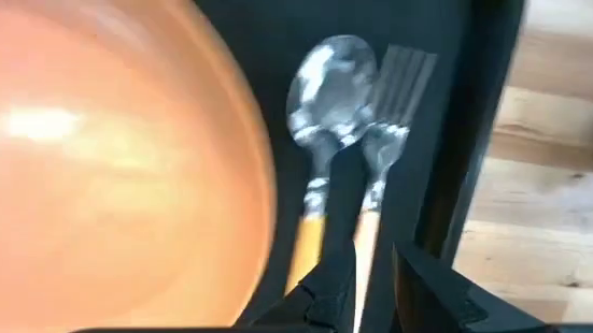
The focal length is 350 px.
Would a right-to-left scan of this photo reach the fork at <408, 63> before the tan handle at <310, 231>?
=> Yes.
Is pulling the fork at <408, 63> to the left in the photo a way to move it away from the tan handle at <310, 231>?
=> No.
